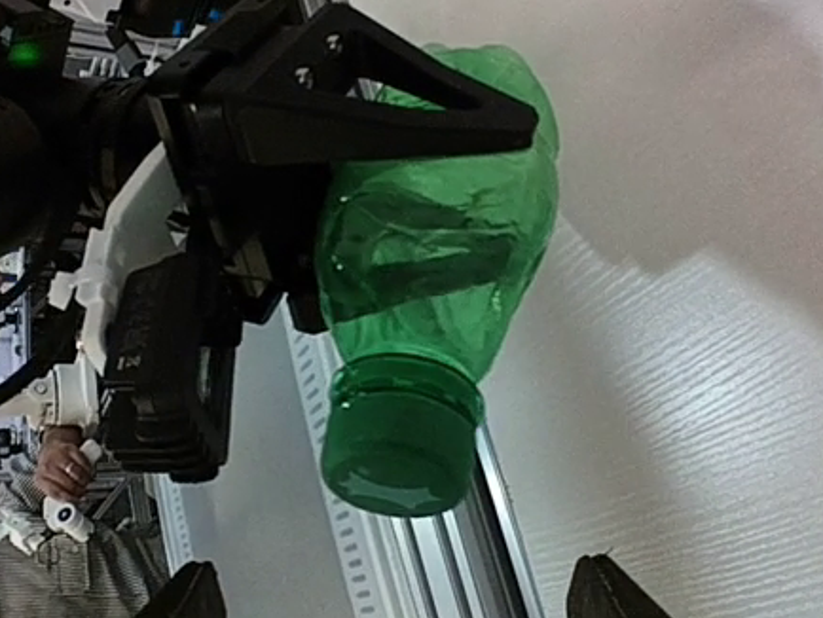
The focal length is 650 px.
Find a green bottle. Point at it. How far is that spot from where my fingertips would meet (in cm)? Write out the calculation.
Where the fingertips would meet: pixel (395, 596), depth ~ 9.3 cm
Green bottle: pixel (442, 247), depth ~ 15.0 cm
Ahead = object depth - fingertip depth = 15.0 - 9.3 = 5.7 cm
Right of the fingertips ~ 1.1 cm
Down from the fingertips ~ -5.6 cm
Total distance = sqrt(ahead**2 + right**2 + down**2) = sqrt(5.7**2 + 1.1**2 + (-5.6)**2) = 8.1 cm
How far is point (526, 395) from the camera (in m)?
0.293
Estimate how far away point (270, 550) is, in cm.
49.8
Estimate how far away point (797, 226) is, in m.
0.194
